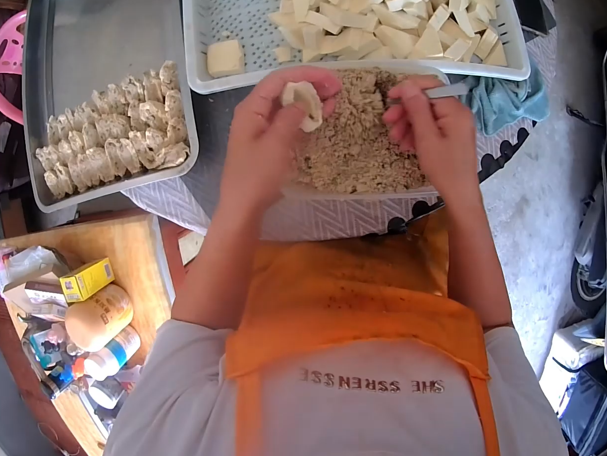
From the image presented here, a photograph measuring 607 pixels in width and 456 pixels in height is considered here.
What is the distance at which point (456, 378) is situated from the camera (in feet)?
0.674

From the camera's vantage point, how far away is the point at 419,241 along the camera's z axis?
1.399ft

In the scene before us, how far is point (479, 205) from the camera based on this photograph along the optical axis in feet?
0.859

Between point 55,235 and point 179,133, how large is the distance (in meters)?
0.545

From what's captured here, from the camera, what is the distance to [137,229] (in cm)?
57.3

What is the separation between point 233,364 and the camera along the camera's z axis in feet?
0.704

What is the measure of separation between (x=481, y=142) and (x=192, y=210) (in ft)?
1.401

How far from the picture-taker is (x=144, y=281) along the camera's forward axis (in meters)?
0.595

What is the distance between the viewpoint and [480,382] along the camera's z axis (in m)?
0.198

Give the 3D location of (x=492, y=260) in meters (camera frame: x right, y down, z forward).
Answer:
(0.213, 0.035, 0.294)

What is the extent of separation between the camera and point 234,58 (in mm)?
340

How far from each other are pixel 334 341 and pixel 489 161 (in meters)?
0.354

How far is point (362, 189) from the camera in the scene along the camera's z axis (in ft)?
1.058

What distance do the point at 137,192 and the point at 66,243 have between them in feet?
1.272

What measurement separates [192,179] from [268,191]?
20.4 centimetres

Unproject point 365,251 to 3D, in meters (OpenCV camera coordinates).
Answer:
(0.084, 0.031, 0.409)

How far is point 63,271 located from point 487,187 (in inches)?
52.29

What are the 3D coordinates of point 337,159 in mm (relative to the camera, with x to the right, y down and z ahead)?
(37, -74, 327)
